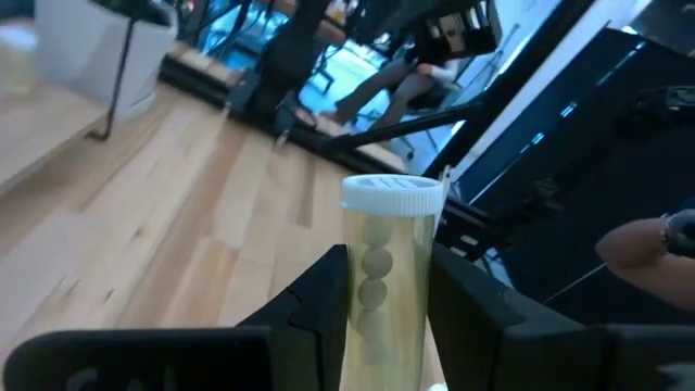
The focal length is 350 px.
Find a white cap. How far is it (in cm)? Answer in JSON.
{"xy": [404, 196], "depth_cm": 8.9}
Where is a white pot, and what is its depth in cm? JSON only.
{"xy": [80, 30], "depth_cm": 37.4}
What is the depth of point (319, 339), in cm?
5.9
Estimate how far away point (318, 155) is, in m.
0.683
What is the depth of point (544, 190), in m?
0.768
